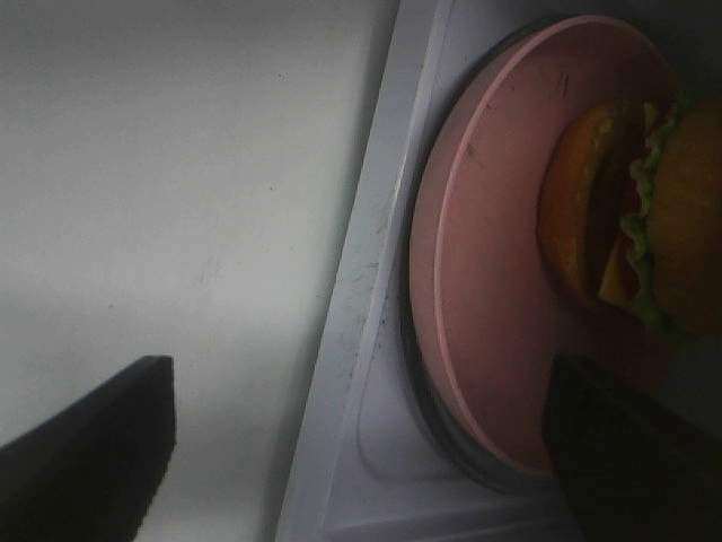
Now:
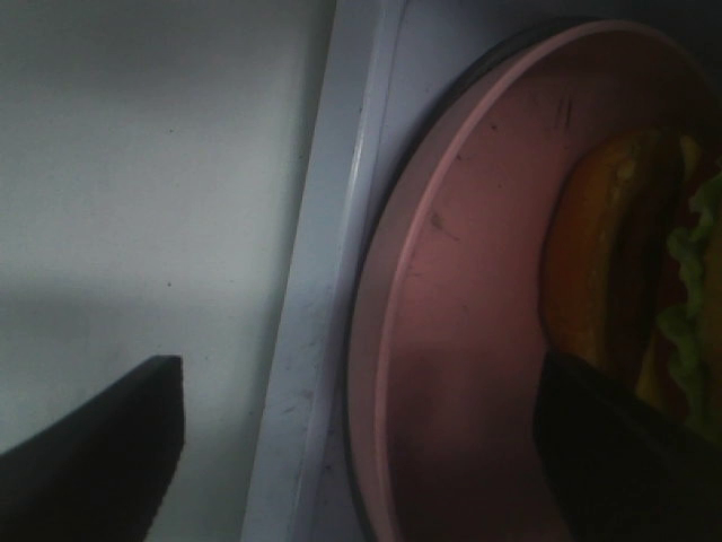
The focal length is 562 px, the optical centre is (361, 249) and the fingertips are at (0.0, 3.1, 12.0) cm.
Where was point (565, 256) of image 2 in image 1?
[557, 187]
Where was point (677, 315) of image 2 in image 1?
[634, 219]
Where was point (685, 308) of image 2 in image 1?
[639, 212]
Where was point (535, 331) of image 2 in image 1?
[533, 245]
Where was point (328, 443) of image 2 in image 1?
[385, 304]
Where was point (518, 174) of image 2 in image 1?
[527, 123]
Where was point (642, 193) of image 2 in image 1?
[615, 144]
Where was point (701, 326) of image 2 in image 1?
[648, 226]
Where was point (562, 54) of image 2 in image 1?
[562, 38]
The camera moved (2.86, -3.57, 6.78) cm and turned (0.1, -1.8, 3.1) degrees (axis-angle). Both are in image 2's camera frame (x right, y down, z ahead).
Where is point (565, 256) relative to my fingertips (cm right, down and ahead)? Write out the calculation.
Same point in image 1: (557, 187)
Lens distortion: small
With the camera's turn undone = (557, 187) rotated by (-0.1, 1.8, -3.1) degrees = (573, 176)
Disparity in y = 176 - 256 = -80 px
Pixels from centre = 176 - 249 = -73 px
Depth = (focal length * move down - pixels from centre * move ahead) / disparity = (562 * (-3.57) - (-73) * 6.78) / (-80) = (-2006.34 - (-494.94)) / (-80) = -1511.4 / (-80) = 18.9 cm
Right of the camera = (x - centre x) * depth / focal length = (565 - 361) * 18.9 / 562 = 6.9 cm
Down from the camera = (y - centre y) * depth / focal length = (256 - 249) * 18.9 / 562 = 0.2 cm
Offset = (right, down, depth) - fingertips = (6.9, 0.2, 18.9) - (0.0, 3.1, 12.0) = (6.9, -2.9, 6.9) cm
Between the fingers? no
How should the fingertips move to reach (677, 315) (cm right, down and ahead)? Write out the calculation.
Same point in image 1: (634, 219)
Lens distortion: small
With the camera's turn undone = (634, 219) rotated by (-0.1, 1.8, -3.1) degrees = (654, 204)
Disparity in y = 204 - 315 = -111 px
Pixels from centre = 204 - 249 = -45 px
Depth = (focal length * move down - pixels from centre * move ahead) / disparity = (562 * (-3.57) - (-45) * 6.78) / (-111) = (-2006.34 - (-305.1)) / (-111) = -1701.24 / (-111) = 15.3 cm
Right of the camera = (x - centre x) * depth / focal length = (677 - 361) * 15.3 / 562 = 8.6 cm
Down from the camera = (y - centre y) * depth / focal length = (315 - 249) * 15.3 / 562 = 1.8 cm
Offset = (right, down, depth) - fingertips = (8.6, 1.8, 15.3) - (0.0, 3.1, 12.0) = (8.6, -1.3, 3.3) cm
Between the fingers? no
